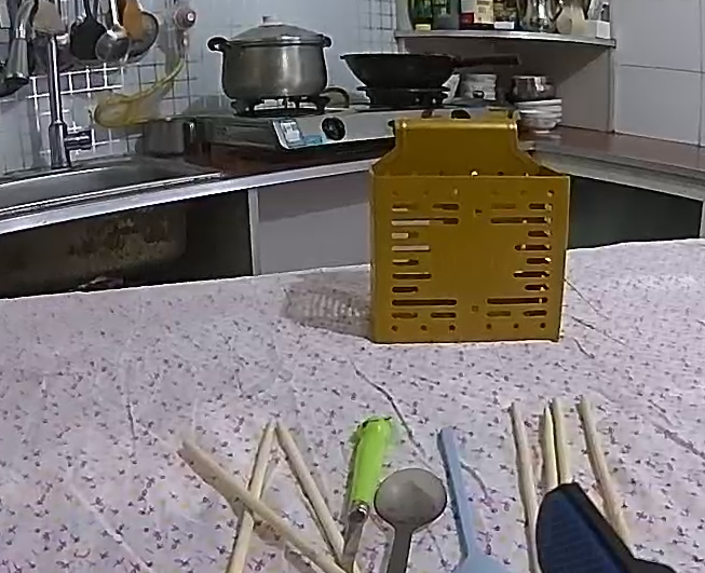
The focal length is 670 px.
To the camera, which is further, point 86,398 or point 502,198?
point 502,198

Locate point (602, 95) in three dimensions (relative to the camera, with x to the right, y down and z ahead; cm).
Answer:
(89.1, -66.3, 216.2)

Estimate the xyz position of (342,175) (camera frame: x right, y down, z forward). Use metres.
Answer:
(-0.018, -0.240, 1.431)

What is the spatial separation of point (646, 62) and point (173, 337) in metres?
2.04

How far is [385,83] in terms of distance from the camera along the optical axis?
173.3cm

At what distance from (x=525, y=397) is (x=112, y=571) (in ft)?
0.92

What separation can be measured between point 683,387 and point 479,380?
15.2cm

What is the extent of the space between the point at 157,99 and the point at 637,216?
126.9 cm

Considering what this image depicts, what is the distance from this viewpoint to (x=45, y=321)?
1.831 feet

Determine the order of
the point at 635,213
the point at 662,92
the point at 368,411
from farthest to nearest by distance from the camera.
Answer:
1. the point at 662,92
2. the point at 635,213
3. the point at 368,411

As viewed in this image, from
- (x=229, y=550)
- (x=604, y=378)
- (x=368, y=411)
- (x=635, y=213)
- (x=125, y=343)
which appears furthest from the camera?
(x=635, y=213)

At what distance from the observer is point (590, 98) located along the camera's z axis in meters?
2.20

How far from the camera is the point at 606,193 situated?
5.468 ft

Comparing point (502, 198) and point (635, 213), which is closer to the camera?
point (502, 198)

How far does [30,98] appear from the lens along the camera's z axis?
4.592ft

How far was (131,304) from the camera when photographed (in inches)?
23.48

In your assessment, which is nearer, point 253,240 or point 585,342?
point 585,342

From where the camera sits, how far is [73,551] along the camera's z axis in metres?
0.28

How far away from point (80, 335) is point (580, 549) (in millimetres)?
503

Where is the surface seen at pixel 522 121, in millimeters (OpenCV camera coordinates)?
(552, -526, 2054)

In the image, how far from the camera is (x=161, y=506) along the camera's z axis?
31.8 centimetres

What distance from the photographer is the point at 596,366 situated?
0.47 meters

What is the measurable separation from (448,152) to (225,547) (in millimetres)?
377
